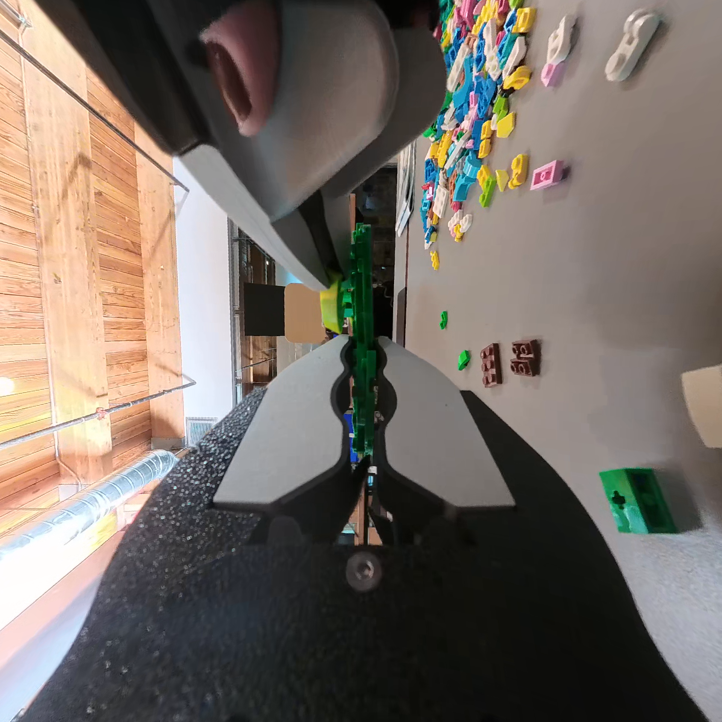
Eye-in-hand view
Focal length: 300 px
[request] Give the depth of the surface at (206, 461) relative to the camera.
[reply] Approximately 7.2 centimetres.
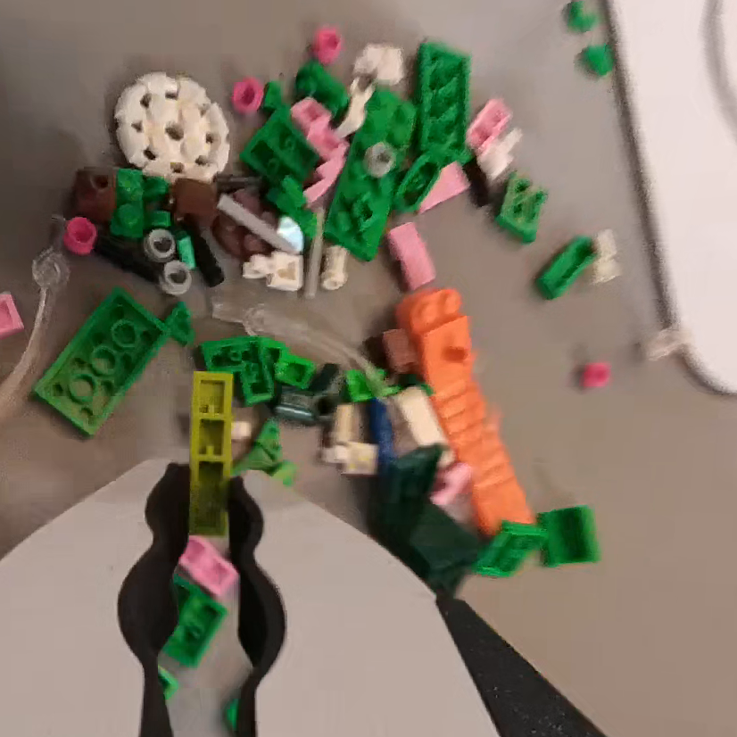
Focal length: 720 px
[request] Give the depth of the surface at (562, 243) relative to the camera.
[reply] Approximately 25.8 centimetres.
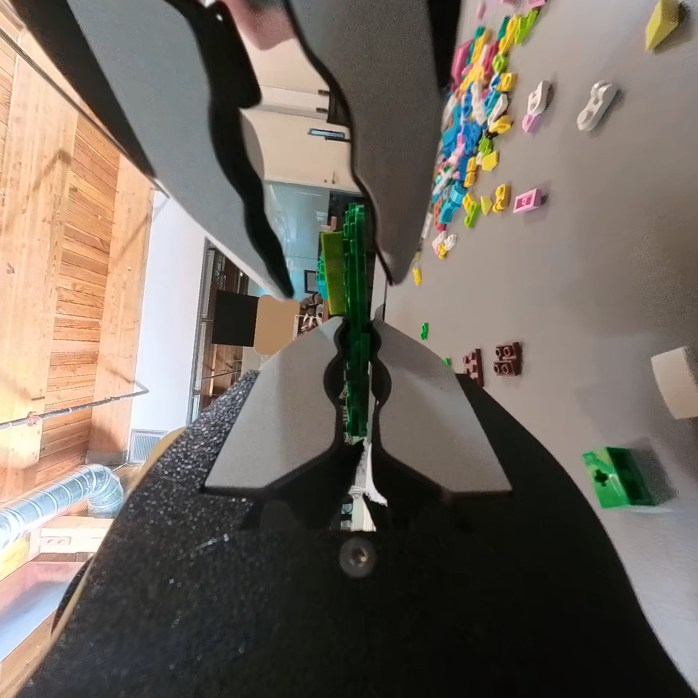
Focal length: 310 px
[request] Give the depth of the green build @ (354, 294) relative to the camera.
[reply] Approximately 10.9 centimetres.
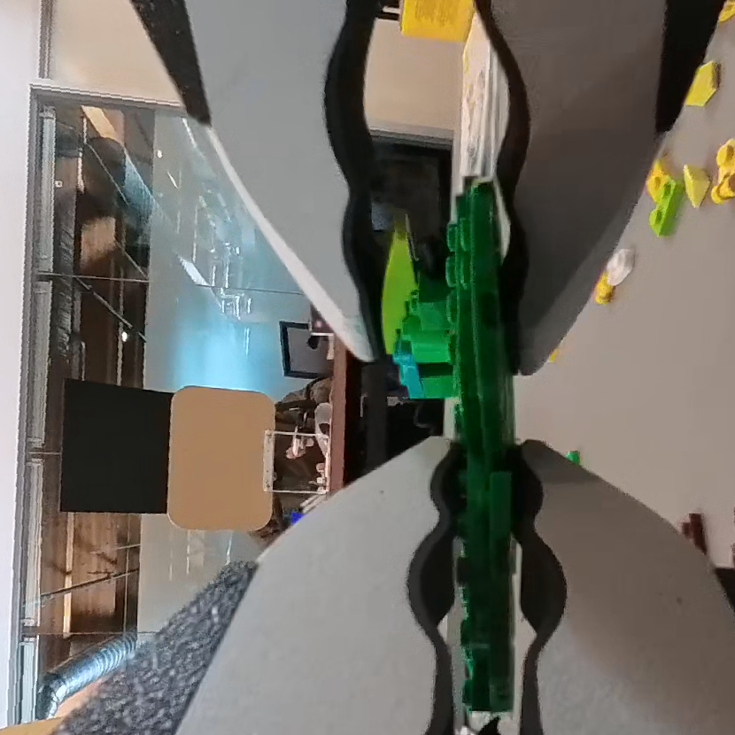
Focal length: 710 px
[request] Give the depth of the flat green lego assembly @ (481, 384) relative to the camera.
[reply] Approximately 11.0 centimetres.
